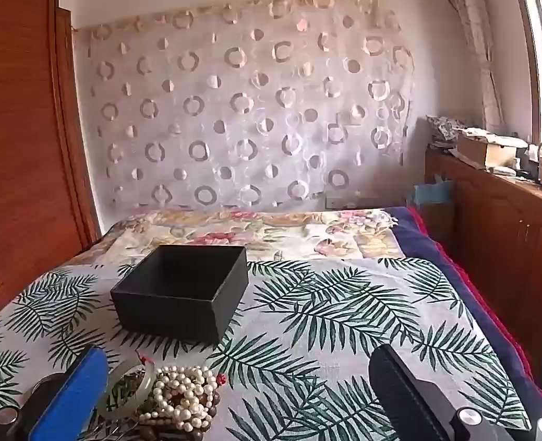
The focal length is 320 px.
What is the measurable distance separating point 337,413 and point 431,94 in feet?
7.728

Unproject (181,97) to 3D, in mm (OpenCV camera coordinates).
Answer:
(-597, -872, 2067)

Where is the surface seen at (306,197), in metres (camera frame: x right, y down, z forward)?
(0.253, -0.169, 2.286)

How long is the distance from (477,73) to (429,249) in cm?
146.4

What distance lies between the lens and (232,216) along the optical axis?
156.5 cm

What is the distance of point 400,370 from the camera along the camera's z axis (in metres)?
0.084

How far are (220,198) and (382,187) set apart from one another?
45.73 inches

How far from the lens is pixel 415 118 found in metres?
2.059

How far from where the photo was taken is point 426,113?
2.042 metres

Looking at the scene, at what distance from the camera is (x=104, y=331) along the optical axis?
1.121ft

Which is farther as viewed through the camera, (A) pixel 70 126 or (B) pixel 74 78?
(B) pixel 74 78

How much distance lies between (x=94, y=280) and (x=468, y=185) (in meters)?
1.842

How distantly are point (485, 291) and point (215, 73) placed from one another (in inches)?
83.00

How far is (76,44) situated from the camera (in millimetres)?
1884

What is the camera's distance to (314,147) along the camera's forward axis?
7.122 feet

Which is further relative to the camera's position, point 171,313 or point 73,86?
point 73,86

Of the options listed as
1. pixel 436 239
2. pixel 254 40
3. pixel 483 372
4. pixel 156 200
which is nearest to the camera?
pixel 483 372

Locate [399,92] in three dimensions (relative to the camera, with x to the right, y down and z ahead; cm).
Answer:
(90.5, -90.3, 199.2)

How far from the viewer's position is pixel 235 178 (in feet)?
7.394

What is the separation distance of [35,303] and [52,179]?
98.9 centimetres

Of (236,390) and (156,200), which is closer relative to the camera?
(236,390)

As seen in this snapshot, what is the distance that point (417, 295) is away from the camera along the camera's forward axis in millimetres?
379

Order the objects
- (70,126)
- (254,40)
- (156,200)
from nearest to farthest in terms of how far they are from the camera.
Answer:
1. (70,126)
2. (254,40)
3. (156,200)
